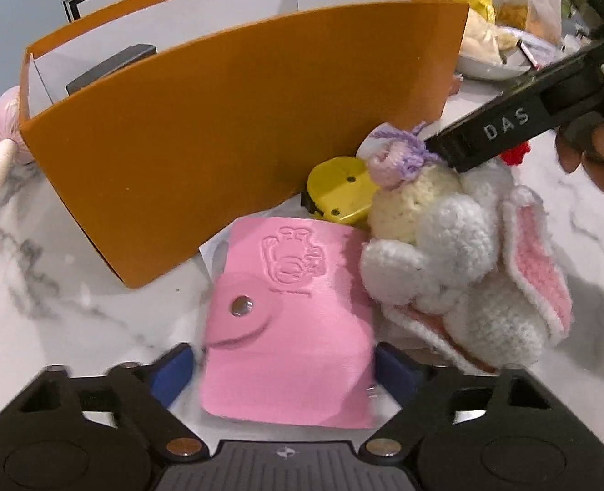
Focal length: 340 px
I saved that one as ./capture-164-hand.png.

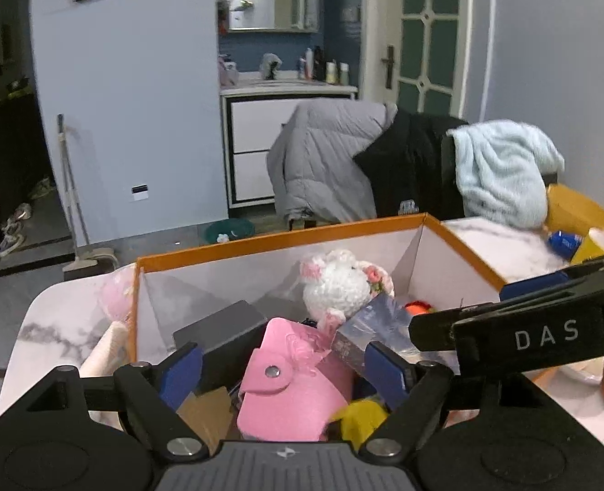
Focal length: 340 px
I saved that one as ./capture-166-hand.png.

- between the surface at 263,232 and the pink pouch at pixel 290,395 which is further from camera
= surface at 263,232
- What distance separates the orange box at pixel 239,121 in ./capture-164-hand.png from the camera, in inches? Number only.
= 5.7
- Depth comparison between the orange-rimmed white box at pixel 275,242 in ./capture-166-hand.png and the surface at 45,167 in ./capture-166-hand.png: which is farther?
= surface at 45,167 in ./capture-166-hand.png
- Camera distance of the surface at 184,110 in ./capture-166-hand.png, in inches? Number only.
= 58.4
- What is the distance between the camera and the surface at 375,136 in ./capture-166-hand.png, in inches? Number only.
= 31.9
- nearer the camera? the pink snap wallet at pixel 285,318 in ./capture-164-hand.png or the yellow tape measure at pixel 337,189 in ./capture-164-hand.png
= pink snap wallet
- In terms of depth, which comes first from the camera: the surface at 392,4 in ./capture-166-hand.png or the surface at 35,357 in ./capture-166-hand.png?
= surface at 35,357 in ./capture-166-hand.png
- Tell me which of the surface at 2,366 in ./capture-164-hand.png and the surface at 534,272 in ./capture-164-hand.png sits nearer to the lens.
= surface at 534,272 in ./capture-164-hand.png
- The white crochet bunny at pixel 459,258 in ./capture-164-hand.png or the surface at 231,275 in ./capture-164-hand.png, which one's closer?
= white crochet bunny at pixel 459,258 in ./capture-164-hand.png
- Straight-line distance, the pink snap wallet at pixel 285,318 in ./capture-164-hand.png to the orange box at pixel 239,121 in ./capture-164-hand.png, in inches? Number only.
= 3.5
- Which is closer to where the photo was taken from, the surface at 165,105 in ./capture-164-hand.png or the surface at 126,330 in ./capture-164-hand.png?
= surface at 165,105 in ./capture-164-hand.png
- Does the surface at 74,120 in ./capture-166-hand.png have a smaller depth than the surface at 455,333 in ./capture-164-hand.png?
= No.
